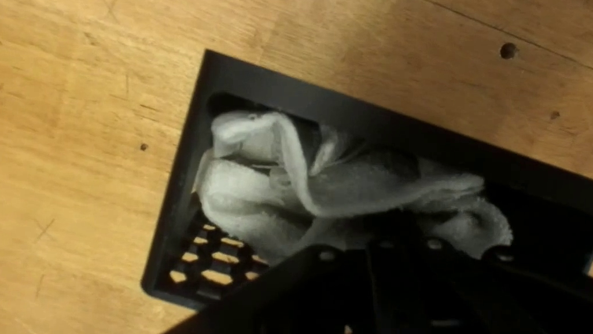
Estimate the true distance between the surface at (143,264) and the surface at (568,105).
27.9 centimeters

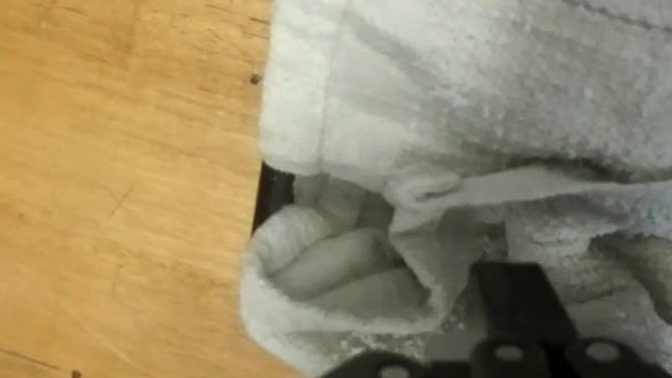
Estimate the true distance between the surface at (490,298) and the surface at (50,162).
27.1 centimeters

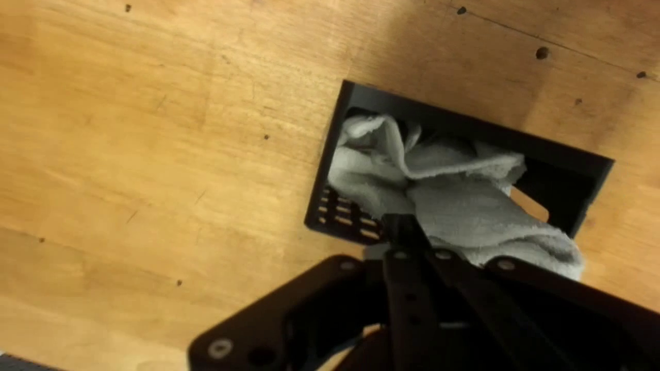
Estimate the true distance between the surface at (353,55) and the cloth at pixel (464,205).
15.6 centimeters

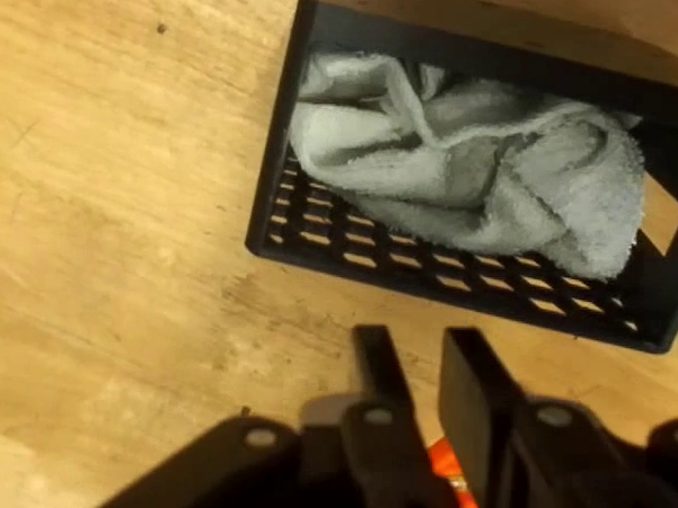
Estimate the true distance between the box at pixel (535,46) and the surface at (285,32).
15.1 centimeters

